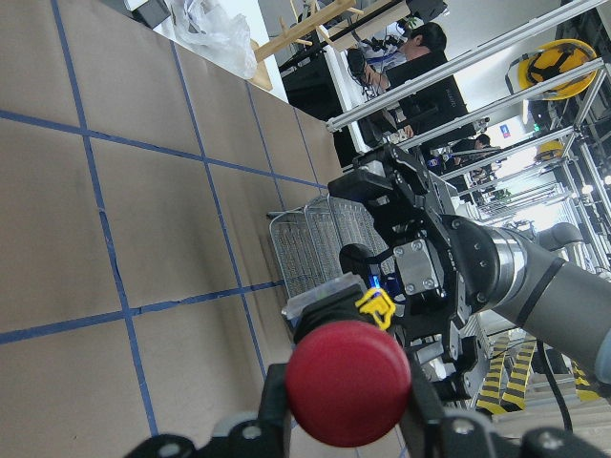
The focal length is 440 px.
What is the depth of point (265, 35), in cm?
138.5
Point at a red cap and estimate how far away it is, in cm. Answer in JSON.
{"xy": [348, 379], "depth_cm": 12.7}
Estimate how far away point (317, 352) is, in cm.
12.9
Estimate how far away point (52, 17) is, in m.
0.579
